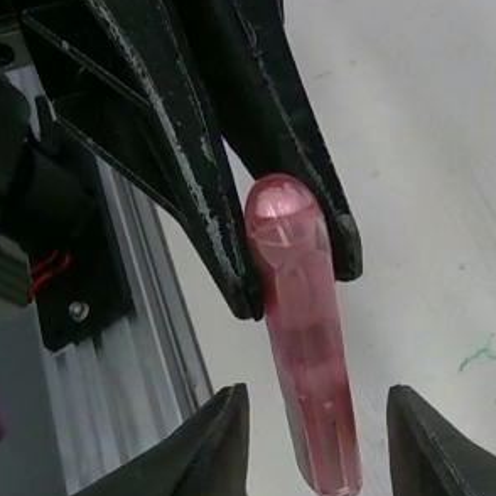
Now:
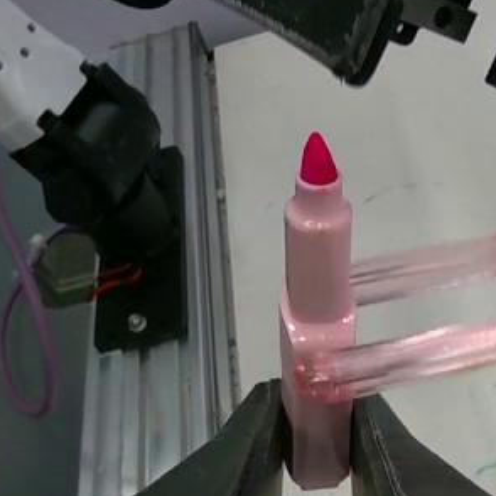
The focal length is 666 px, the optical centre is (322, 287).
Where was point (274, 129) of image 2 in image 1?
hidden
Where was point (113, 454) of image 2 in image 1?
[93, 452]
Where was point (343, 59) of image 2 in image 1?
moved
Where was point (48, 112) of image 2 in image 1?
out of view
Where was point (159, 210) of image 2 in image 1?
[65, 186]
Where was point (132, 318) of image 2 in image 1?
[72, 307]
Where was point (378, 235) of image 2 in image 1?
hidden
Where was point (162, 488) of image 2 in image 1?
on the gripper
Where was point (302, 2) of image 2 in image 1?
moved
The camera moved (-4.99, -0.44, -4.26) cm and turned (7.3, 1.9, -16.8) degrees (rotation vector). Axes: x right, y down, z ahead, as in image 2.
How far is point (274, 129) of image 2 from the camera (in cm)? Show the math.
Same point in image 1: hidden, so can't triangulate
Depth ≈ 59.1 cm
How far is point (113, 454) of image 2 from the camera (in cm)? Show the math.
Same point in image 1: (93, 452)
Lens distortion: small
Without the rotation = (93, 452) rotated by (-7.3, -1.9, 16.8) degrees = (7, 466)
Shift in x = 7 − 113 = -106 px
Pixels from centre = 7 − 322 = -315 px
Depth = (focal length × move right − pixels from centre × move ahead) / shift = (666 × (-4.99) − (-315) × (-4.26)) / (-106) = (-3323.34 − 1341.9) / (-106) = -4665.24 / (-106) = 44.0 cm
